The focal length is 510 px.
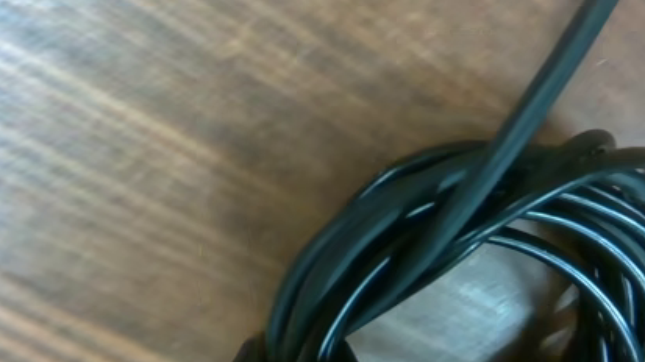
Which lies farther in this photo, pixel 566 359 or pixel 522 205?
pixel 566 359

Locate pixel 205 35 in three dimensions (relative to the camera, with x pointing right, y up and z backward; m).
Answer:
(-0.020, 0.024, -0.084)

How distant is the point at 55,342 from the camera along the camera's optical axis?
90 millimetres

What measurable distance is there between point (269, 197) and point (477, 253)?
1.74 inches

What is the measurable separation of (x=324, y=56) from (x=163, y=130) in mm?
31

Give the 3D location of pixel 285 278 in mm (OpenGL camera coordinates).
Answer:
(-7, -18, -90)

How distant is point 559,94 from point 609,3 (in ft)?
0.060

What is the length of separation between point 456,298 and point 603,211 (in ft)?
0.106

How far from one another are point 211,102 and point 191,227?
0.023 meters

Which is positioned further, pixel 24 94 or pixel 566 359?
pixel 566 359

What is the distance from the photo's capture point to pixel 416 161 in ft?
0.308

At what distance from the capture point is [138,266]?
0.090 meters

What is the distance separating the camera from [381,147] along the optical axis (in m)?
0.095

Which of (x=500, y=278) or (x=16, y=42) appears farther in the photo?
(x=500, y=278)

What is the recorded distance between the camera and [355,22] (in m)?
0.089

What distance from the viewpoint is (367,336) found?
0.103m

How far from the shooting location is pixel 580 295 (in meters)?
0.110

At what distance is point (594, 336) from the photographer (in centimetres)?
10.8

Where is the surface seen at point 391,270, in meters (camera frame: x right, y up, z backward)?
(0.011, -0.015, -0.085)

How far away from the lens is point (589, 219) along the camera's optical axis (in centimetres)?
9.3
